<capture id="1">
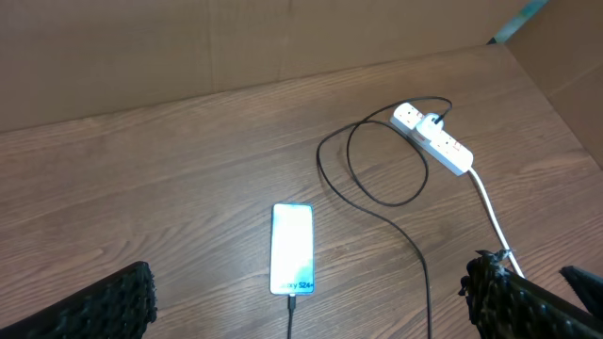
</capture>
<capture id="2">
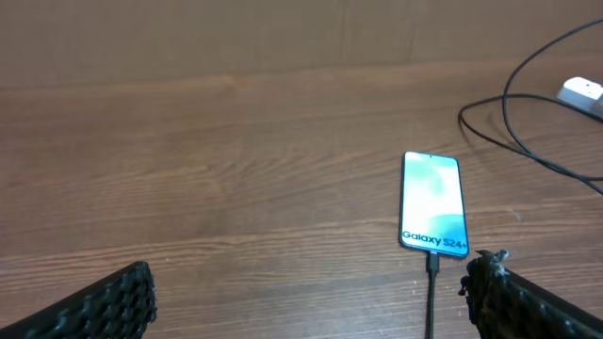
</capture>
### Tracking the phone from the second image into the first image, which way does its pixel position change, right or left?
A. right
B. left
B

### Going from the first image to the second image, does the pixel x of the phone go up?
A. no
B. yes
B

